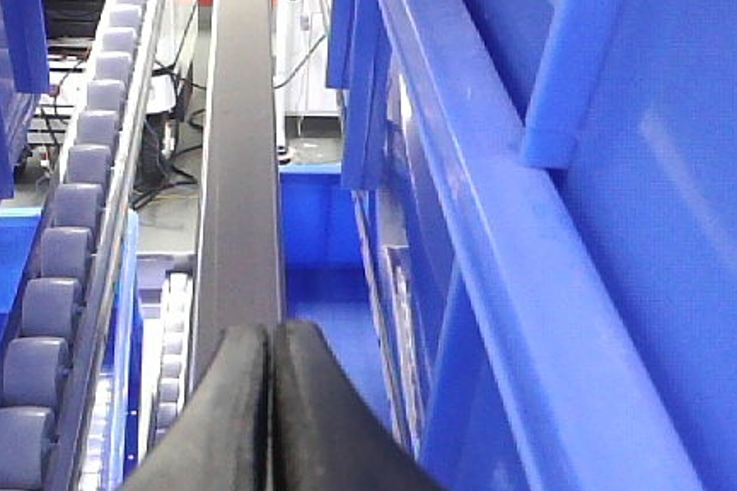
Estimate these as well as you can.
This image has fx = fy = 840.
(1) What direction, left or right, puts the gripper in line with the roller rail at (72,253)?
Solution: Left
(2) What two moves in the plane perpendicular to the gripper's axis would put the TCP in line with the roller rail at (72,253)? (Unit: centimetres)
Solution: Left: 8.9 cm, down: 10.8 cm
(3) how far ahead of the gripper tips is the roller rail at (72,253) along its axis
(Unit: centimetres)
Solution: 26.0 cm
